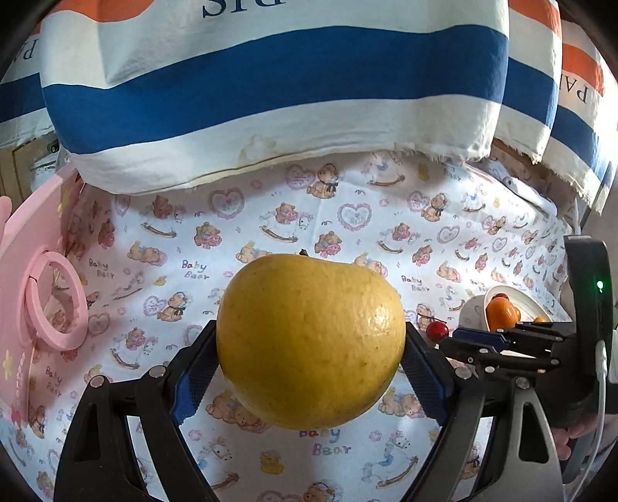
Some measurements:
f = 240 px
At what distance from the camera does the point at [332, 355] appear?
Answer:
I'd say 6.7 cm.
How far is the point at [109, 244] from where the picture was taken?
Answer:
Around 20.0 cm.
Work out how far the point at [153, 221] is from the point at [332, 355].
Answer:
I get 23.1 cm.
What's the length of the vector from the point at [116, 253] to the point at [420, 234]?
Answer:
35.8 cm or so.
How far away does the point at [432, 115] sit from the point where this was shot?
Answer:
12.9 cm from the camera.
